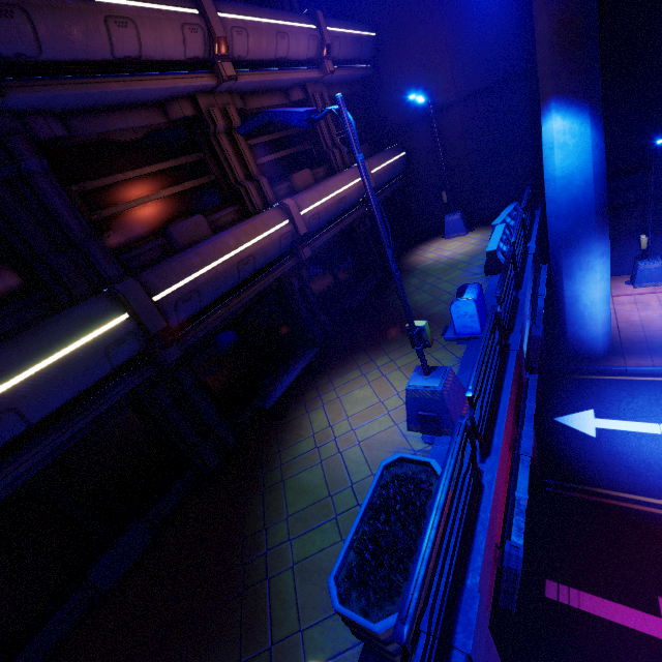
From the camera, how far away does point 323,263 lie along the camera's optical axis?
489 inches

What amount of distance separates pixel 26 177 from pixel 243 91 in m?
6.30

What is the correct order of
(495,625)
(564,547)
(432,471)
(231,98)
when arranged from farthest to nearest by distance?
(231,98) > (564,547) > (495,625) > (432,471)

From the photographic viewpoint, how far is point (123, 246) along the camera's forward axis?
22.9ft

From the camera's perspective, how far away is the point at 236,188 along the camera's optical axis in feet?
29.3

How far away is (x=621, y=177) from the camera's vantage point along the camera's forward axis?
1398 cm

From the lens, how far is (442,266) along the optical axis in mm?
13398

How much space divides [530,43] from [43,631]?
2208cm

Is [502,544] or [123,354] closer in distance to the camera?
[123,354]

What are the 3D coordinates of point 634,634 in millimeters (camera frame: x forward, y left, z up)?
(6344, -5818, -5818)

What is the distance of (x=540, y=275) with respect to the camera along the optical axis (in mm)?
9508

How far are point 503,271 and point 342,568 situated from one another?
21.9 feet

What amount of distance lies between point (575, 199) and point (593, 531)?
9.18m

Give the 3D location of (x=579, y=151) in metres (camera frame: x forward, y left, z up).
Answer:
(10.02, -7.53, 5.43)

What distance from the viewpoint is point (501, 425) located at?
5.65 m

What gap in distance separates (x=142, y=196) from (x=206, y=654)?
8.37 meters

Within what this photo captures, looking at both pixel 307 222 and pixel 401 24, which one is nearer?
pixel 307 222

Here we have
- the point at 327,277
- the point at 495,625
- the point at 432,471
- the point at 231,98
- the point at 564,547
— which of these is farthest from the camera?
the point at 327,277

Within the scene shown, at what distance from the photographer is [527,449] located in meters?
5.24

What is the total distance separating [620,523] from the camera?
25.8ft

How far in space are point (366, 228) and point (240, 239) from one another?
752cm

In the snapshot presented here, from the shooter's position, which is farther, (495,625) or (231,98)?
(231,98)

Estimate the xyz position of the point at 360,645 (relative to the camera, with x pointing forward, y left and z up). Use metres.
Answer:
(4.13, -0.37, -3.93)
